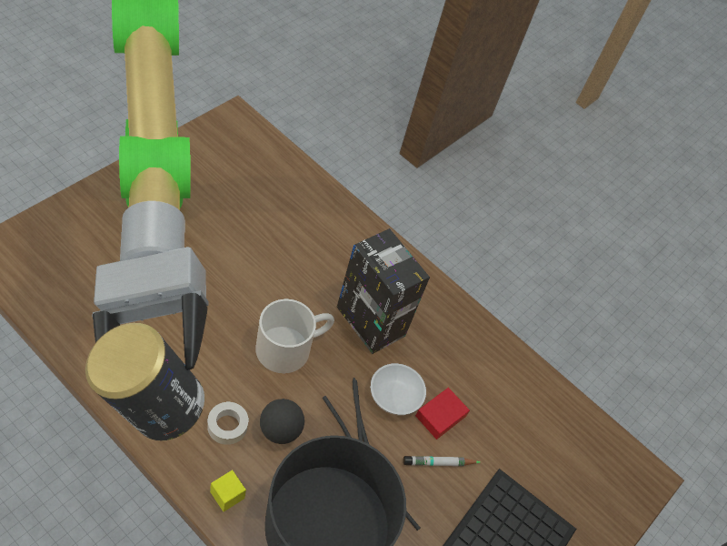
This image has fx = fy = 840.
How much distance separates the camera from the box at pixel (442, 413), in cm?
=> Roughly 120.7 centimetres.
How much distance separates the camera from the block at pixel (227, 490), in cm?
=> Roughly 107.6 centimetres.
How much distance separates the camera from the marker at pixel (437, 460), in cm?
=> Roughly 117.4 centimetres.
How much distance separates the camera from the spot at pixel (345, 460), in cm?
=> Roughly 112.6 centimetres.
How much distance separates the camera from the spot at pixel (363, 340), in cm?
=> Roughly 127.3 centimetres.
How much distance separates the camera from the spot at pixel (442, 278), in cm?
=> Roughly 137.4 centimetres.
Check whether the distance from the camera to the spot at pixel (385, 545) exceeds 300 centimetres. Write 1 for yes and 0 for no.
=> 0
Which of these is closer to the viewer: the spot at pixel (319, 545) or the spot at pixel (58, 89)?
=> The spot at pixel (319, 545).
